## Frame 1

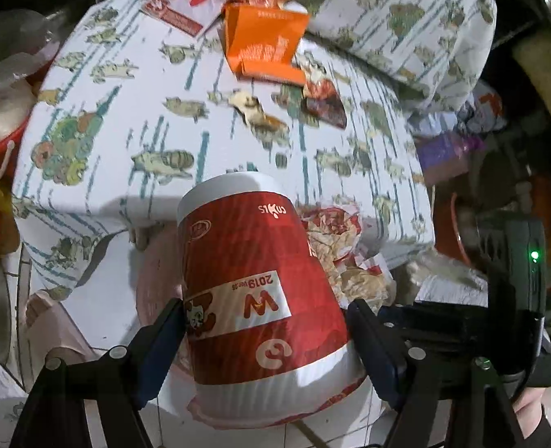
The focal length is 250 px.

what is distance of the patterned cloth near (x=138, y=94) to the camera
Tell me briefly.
7.6 inches, roughly.

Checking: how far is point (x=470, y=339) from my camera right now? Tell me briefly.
About 4.3 inches from the camera.

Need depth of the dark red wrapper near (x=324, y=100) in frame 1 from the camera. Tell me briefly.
Depth: 11.6 inches.

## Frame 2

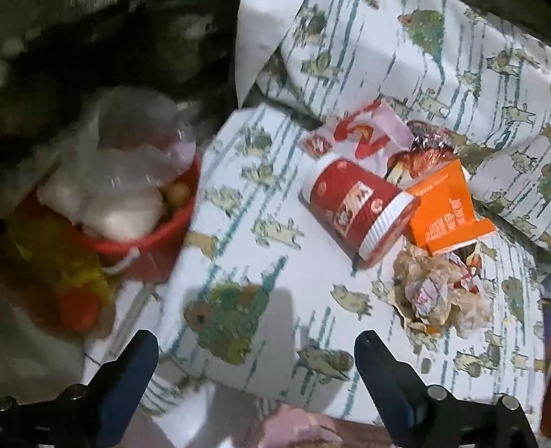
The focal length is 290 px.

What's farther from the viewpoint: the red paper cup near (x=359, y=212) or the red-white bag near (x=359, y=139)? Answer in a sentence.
The red-white bag, it's more distant.

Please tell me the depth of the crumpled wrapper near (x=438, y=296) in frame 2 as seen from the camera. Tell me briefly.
About 8.4 inches.

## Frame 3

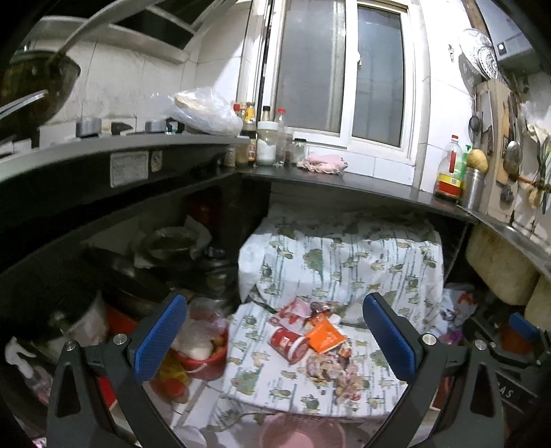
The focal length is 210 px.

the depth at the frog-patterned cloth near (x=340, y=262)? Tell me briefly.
Roughly 25.5 inches from the viewpoint.

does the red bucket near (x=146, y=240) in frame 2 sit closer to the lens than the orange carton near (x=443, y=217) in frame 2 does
No

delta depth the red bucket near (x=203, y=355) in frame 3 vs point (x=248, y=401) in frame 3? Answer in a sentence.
The red bucket near (x=203, y=355) in frame 3 is 7.5 inches farther back.

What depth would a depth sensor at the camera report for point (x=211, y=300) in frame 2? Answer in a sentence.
I'd say 9.3 inches.

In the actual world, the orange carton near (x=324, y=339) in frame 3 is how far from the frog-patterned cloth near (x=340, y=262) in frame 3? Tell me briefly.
About 9.8 inches, straight-line.

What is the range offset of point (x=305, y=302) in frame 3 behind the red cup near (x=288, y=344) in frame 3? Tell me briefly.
Looks like 6.0 inches.

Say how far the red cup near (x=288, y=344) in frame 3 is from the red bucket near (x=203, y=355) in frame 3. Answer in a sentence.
The distance is about 11.7 inches.

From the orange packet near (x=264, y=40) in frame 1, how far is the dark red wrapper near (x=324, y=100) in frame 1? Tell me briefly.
roughly 4.3 inches

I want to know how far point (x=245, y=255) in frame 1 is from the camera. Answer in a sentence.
It's about 3.7 inches away.

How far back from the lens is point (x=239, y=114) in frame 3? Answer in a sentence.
It's about 28.8 inches away.

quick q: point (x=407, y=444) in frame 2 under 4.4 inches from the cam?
Yes

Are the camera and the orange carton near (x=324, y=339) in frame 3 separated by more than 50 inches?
No

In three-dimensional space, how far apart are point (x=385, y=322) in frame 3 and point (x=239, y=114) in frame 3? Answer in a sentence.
It's about 33.2 inches.

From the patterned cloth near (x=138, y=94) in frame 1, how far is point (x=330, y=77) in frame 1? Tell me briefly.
Estimated: 11.0 inches.

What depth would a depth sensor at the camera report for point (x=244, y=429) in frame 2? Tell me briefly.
Close to 16.7 inches.

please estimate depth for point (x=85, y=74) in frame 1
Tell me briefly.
6.7 inches or so.

